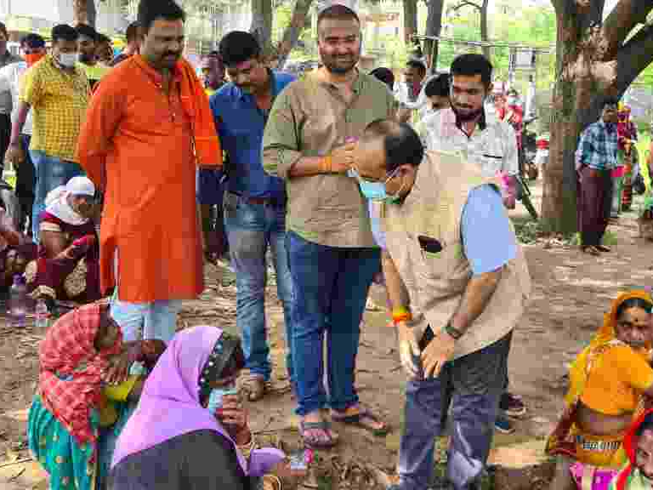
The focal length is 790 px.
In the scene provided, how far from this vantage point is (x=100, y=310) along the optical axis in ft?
9.69

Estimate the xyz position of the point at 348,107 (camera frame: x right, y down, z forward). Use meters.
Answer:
(0.10, -0.60, 3.43)

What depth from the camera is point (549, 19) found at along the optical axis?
49.2 metres

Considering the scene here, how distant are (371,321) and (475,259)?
10.4 ft

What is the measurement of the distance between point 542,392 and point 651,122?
76.6ft

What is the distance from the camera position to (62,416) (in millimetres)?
2832

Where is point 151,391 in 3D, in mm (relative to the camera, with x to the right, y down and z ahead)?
(-542, 456, 2481)

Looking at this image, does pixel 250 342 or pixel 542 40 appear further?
pixel 542 40

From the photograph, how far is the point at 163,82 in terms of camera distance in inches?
137

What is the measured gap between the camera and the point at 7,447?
3.63 metres

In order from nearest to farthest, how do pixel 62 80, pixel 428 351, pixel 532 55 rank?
pixel 428 351 → pixel 62 80 → pixel 532 55

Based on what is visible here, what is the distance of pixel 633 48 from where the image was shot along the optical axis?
8.04 meters

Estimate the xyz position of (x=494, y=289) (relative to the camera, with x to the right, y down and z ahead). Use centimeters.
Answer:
(56, 15, 263)

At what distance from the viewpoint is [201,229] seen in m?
3.82

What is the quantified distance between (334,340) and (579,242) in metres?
5.64

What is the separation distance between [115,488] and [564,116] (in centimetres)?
731

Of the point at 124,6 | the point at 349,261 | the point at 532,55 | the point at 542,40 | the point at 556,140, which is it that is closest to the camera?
the point at 349,261

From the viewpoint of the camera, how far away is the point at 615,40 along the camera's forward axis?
793cm

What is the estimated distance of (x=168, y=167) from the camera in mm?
3453

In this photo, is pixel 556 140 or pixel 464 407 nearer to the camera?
pixel 464 407

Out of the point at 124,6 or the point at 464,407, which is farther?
the point at 124,6

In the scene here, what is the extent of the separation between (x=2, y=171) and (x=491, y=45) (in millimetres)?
9334

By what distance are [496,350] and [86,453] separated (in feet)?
4.99
